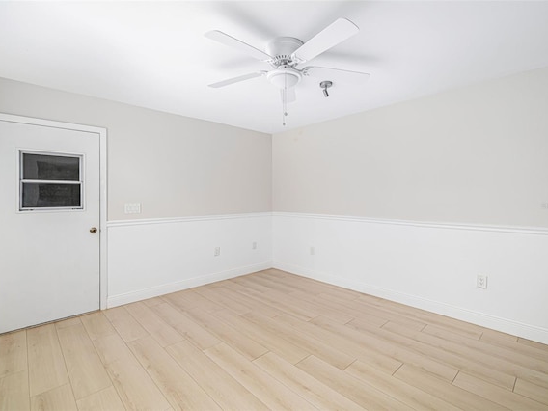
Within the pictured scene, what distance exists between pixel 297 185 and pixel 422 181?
1912 mm

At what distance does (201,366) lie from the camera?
84.7 inches

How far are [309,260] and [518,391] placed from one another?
2.79 metres

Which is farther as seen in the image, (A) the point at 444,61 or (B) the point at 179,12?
(A) the point at 444,61

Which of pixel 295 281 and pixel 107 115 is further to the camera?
pixel 295 281

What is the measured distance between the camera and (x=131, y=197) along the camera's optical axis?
3398mm

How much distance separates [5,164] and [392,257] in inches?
168

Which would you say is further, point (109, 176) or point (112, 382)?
point (109, 176)

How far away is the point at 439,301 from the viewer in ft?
10.3

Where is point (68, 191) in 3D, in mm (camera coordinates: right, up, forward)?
(-2221, 151, 2948)

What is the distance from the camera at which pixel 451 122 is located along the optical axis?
3.03m

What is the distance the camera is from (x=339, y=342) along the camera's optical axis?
2516mm

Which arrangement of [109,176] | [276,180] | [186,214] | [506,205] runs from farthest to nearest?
[276,180] → [186,214] → [109,176] → [506,205]

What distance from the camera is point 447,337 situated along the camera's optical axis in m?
2.63

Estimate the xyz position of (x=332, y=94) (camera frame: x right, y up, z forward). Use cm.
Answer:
(65, 124, 313)

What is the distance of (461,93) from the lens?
2.95m

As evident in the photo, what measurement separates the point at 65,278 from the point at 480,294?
433 cm

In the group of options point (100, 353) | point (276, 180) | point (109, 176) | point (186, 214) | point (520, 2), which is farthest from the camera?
point (276, 180)

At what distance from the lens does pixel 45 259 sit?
2.82 m

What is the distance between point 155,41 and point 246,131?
8.71ft

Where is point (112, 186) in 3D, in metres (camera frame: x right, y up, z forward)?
(-1.91, 0.22, 3.24)

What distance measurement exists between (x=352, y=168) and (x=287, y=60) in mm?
2156

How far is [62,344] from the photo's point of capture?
95.7 inches
